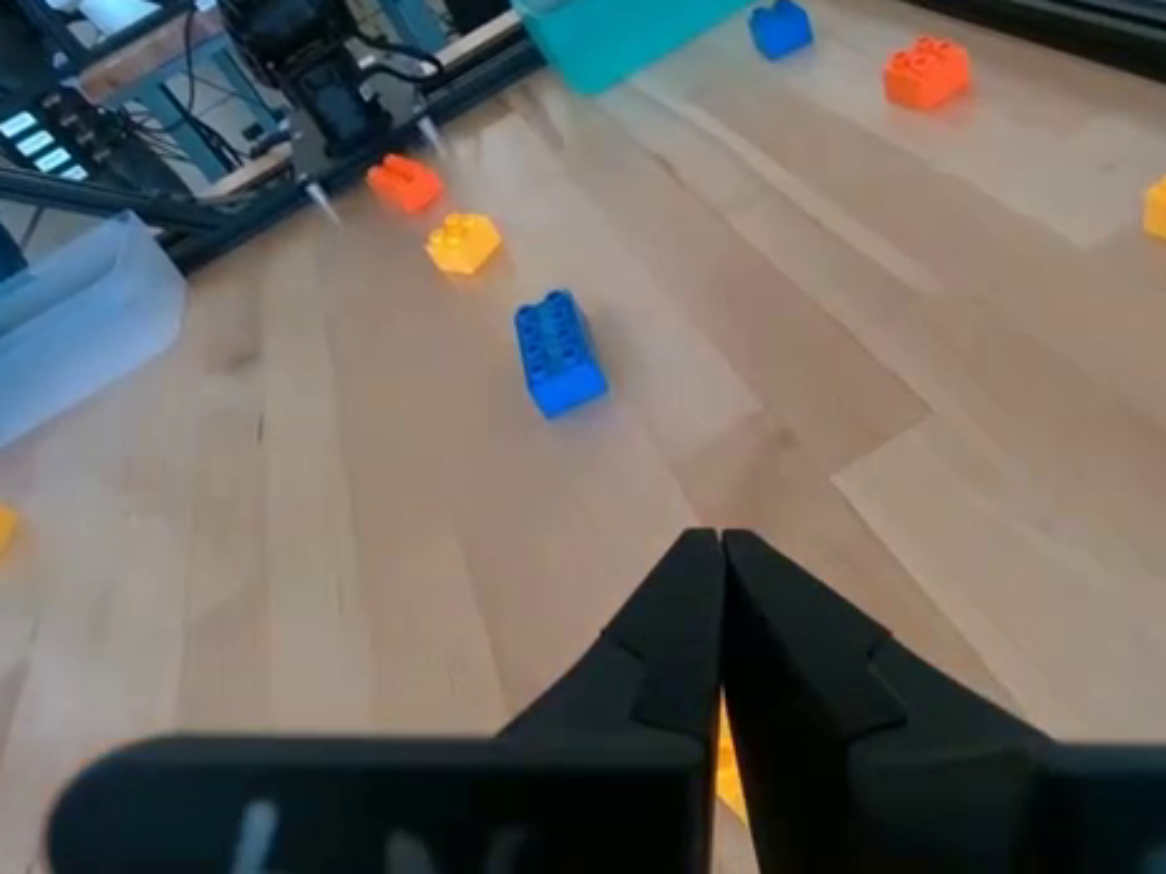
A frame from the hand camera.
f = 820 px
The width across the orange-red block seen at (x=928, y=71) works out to 43 mm.
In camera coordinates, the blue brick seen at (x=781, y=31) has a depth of 539 mm.
